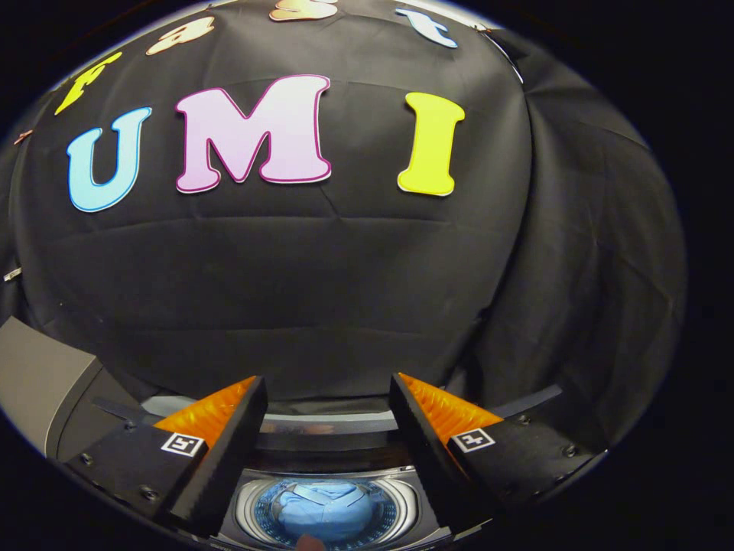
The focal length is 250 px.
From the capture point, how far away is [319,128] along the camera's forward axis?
0.45 meters

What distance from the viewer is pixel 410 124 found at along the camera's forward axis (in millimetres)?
481

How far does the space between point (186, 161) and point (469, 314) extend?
0.94 metres

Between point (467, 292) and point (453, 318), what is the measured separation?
0.11 meters

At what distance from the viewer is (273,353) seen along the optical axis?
0.67 meters

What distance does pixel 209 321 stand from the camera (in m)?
0.58

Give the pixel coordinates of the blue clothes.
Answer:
(326,511)

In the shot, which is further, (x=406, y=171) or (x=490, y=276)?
(x=490, y=276)

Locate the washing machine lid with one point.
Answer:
(33,376)

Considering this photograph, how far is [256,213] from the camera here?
49.6 centimetres

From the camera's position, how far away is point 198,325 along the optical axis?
1.880ft

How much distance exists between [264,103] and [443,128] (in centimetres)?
42.0

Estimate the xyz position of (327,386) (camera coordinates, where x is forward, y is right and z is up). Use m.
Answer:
(0.788, -0.126, -0.442)

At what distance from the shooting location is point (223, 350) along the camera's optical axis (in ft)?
2.06

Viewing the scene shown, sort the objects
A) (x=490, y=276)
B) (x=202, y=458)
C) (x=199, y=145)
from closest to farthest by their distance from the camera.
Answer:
(x=202, y=458) → (x=199, y=145) → (x=490, y=276)

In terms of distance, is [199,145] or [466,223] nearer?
[199,145]

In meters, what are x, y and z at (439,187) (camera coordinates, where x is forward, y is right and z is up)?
(0.570, 0.185, 0.246)

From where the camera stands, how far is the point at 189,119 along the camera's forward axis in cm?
34.3

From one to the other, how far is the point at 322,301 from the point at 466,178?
0.53 meters
